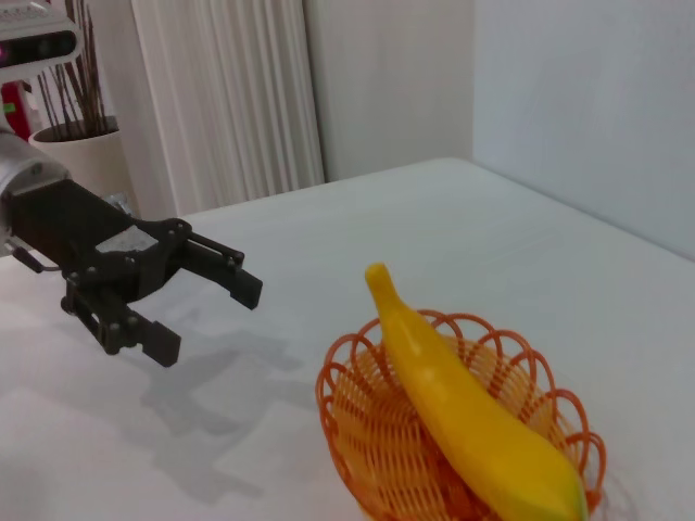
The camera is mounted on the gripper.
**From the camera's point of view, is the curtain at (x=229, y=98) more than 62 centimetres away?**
Yes.

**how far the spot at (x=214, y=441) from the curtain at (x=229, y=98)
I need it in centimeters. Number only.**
110

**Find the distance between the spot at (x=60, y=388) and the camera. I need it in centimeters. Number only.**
46

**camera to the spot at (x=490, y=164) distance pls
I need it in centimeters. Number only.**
79

